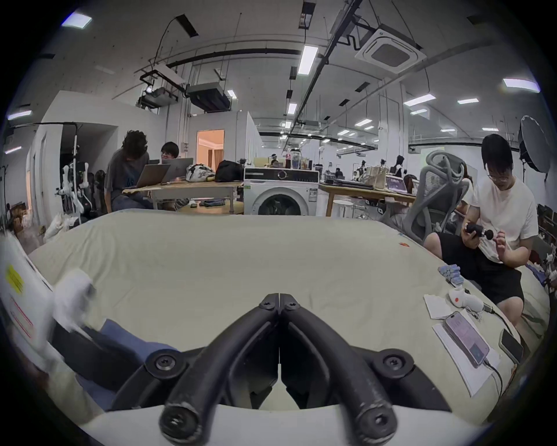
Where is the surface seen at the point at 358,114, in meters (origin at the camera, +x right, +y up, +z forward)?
(3.801, 5.137, 6.119)

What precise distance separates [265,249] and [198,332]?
1.160 ft

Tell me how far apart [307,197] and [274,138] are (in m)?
7.313

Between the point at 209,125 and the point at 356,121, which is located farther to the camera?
the point at 356,121

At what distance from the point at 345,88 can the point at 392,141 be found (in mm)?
3415

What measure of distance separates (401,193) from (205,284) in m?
1.761

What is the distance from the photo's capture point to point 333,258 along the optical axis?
1.647 ft

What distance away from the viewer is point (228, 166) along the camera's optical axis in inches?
45.82

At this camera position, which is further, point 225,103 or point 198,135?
point 198,135

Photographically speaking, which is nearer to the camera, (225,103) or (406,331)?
(406,331)

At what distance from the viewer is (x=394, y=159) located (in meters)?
4.823

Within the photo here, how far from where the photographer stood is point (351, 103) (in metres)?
6.390

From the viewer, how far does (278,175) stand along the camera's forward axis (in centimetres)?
121.0

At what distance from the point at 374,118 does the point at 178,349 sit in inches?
322.88

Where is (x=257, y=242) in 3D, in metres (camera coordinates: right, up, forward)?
(-0.076, -0.070, 0.605)

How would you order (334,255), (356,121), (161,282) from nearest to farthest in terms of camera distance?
(161,282), (334,255), (356,121)

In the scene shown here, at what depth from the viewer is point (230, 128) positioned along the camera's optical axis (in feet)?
17.126

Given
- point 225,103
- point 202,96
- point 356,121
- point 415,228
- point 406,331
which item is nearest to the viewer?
point 406,331

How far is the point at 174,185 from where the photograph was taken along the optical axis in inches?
40.45

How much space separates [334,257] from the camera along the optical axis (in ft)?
1.675

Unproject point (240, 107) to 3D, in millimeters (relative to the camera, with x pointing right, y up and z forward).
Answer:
(-1888, 5680, 6728)

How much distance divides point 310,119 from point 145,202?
27.677 feet

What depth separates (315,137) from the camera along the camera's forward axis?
724.6 centimetres
